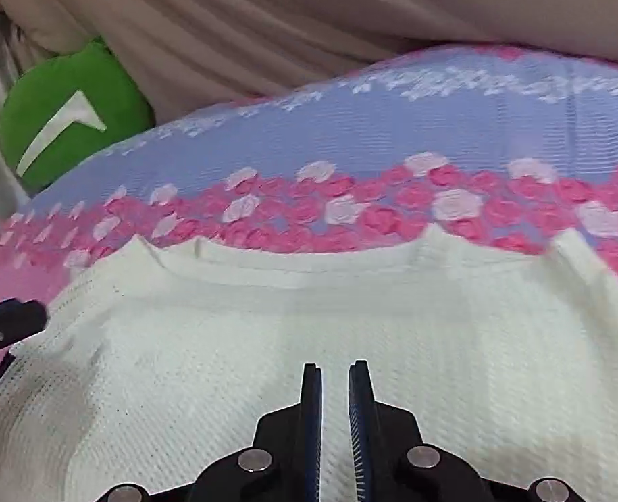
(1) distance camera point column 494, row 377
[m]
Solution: 0.160 meters
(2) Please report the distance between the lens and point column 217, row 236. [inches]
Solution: 14.3 inches
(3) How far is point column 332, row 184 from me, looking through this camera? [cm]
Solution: 36.0 centimeters
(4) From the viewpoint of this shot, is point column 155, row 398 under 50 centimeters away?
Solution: yes
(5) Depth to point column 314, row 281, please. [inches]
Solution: 10.5 inches
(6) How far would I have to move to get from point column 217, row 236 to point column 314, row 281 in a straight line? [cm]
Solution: 13.2 centimeters
